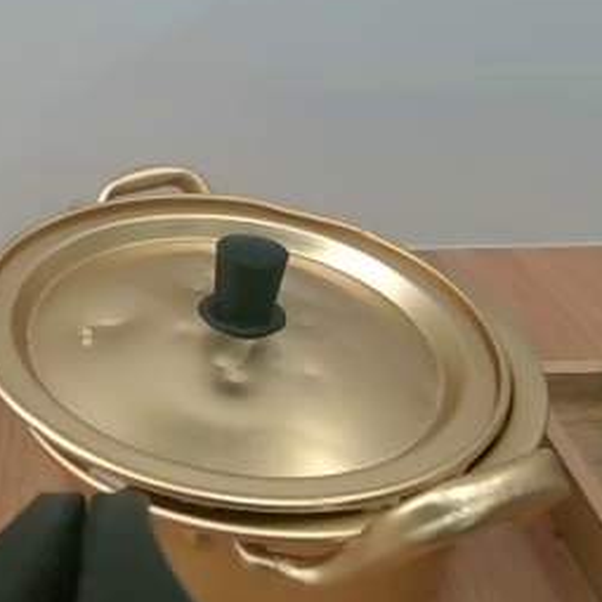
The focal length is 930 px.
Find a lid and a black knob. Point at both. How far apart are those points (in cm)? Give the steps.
Lid: pixel (284, 367), depth ≈ 27.3 cm
Black knob: pixel (244, 308), depth ≈ 28.2 cm
Gap in the image plane ≈ 2.1 cm
Depth gap = 28.2 - 27.3 = 0.9 cm
Total distance = sqrt(gap in the image plane^2 + depth gap^2) = sqrt(2.1^2 + 0.9^2) = 2.3 cm
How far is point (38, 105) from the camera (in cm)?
45.2
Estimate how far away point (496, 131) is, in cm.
47.8
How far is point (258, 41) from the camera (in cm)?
44.4
